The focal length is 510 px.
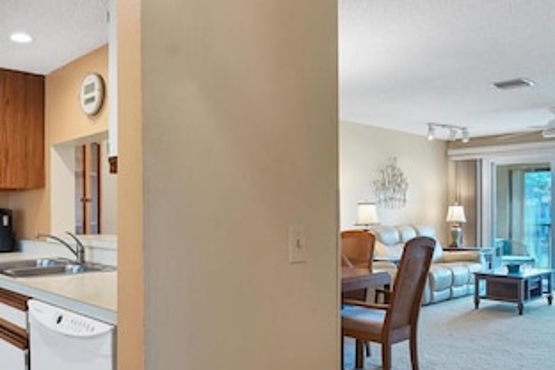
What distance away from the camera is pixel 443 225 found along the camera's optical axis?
30.7 feet

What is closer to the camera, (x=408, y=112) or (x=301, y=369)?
(x=301, y=369)

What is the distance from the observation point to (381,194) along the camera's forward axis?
7.90m

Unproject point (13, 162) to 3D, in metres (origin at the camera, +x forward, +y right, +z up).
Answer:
(3.26, -1.79, 0.15)

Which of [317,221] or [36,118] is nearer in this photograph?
[317,221]

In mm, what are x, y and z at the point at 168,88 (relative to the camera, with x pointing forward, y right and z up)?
(1338, -294, 253)

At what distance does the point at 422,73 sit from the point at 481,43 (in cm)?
85

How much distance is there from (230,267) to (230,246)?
0.06 metres

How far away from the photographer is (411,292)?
134 inches

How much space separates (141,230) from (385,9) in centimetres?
241

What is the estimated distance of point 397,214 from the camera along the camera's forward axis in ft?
26.9

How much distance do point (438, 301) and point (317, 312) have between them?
5380 mm

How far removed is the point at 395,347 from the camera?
4499 millimetres

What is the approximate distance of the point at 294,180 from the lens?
1.71 m

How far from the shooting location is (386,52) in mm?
4065

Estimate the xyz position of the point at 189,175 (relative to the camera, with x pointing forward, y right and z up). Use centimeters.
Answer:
(138, -24, 2)

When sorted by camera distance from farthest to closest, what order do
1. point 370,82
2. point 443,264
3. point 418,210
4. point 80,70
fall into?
point 418,210, point 443,264, point 370,82, point 80,70

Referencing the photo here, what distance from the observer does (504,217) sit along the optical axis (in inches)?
363

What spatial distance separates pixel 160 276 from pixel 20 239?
9.24 ft

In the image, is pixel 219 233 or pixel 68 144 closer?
pixel 219 233

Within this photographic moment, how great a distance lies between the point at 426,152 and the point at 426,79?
4097 mm

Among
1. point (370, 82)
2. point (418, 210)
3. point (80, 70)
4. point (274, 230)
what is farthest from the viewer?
point (418, 210)

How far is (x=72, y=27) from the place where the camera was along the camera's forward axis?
8.73 feet
